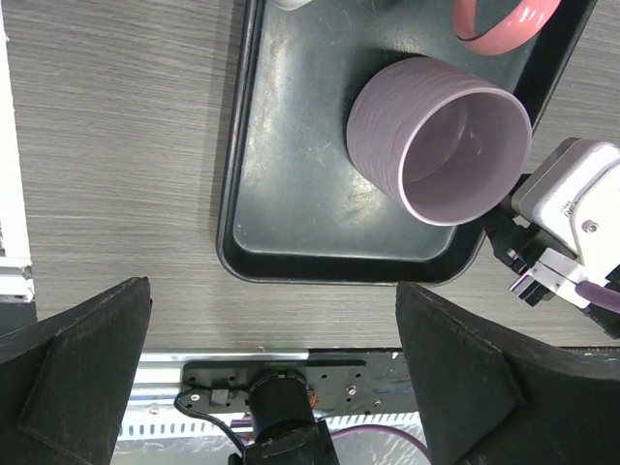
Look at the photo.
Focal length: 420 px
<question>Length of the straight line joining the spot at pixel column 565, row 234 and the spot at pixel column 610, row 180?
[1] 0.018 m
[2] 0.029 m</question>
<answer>[2] 0.029 m</answer>
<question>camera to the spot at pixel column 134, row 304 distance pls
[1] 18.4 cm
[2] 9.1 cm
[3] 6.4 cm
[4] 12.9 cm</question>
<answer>[4] 12.9 cm</answer>
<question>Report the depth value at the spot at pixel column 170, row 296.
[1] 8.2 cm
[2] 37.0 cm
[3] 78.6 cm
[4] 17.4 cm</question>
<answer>[2] 37.0 cm</answer>
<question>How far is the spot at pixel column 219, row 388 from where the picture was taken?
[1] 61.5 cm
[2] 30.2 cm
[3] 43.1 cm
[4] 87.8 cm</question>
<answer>[3] 43.1 cm</answer>
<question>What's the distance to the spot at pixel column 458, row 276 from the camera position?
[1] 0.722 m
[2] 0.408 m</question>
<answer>[2] 0.408 m</answer>
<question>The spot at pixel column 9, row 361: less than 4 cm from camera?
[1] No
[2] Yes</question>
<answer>[1] No</answer>
